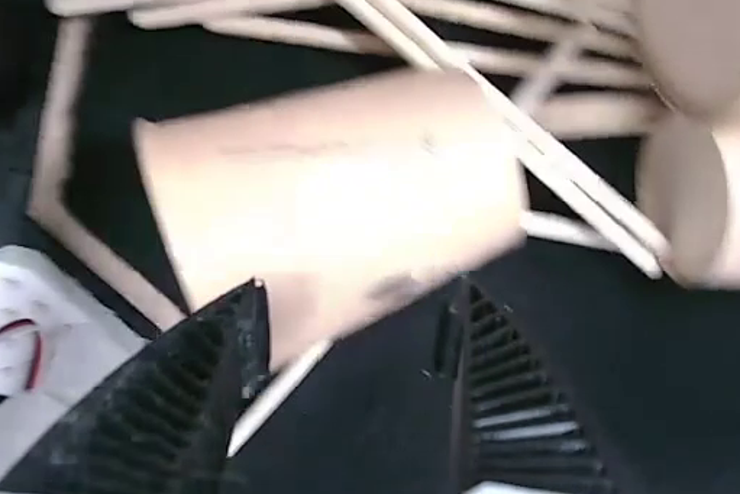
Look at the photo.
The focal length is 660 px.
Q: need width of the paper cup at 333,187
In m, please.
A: My estimate is 0.093 meters.
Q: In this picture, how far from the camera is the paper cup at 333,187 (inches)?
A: 6.3 inches from the camera.
